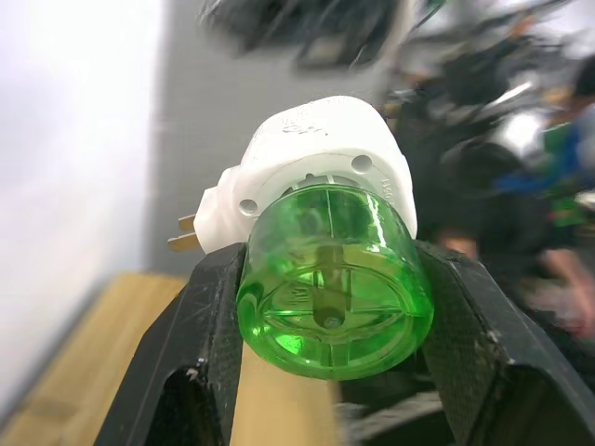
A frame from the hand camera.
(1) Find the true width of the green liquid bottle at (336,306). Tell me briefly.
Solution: About 4.0 cm.
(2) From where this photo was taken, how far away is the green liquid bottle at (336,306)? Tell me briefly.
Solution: Around 7.8 cm.
